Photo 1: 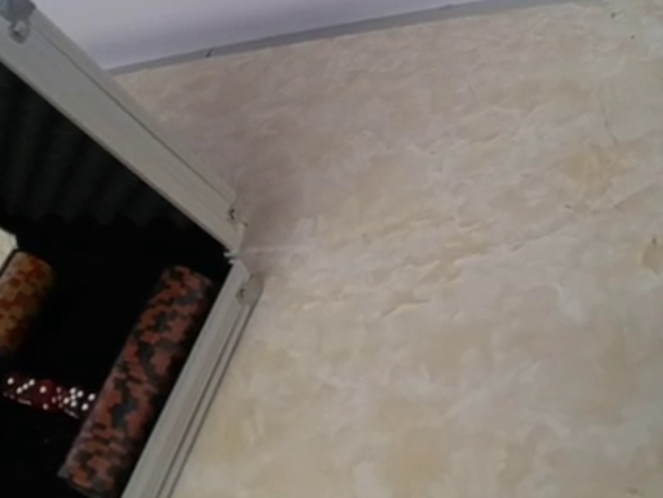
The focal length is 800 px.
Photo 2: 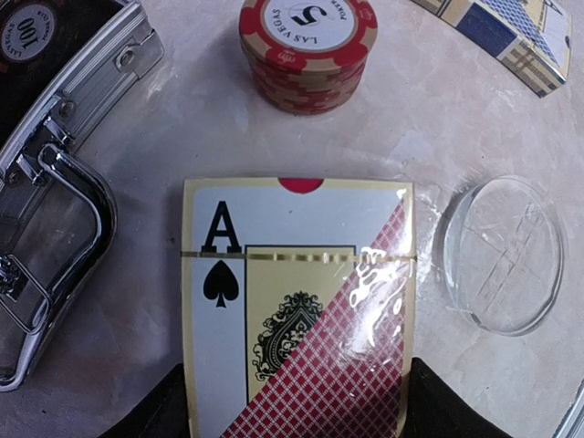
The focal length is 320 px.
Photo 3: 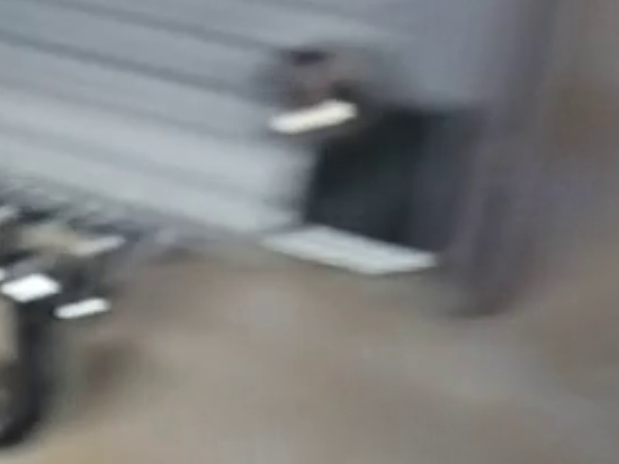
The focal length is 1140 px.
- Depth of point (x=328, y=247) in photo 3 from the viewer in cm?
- 13.1 centimeters
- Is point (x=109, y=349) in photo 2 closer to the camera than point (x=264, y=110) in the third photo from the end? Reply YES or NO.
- YES
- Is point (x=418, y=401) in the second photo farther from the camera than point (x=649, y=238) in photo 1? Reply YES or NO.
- NO
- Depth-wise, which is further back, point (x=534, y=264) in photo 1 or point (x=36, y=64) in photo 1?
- point (x=534, y=264) in photo 1
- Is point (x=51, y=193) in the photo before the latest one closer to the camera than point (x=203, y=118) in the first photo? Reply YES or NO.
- YES
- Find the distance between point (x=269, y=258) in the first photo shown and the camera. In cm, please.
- 51.0 centimeters
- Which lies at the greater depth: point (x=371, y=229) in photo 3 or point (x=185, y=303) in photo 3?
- point (x=185, y=303) in photo 3
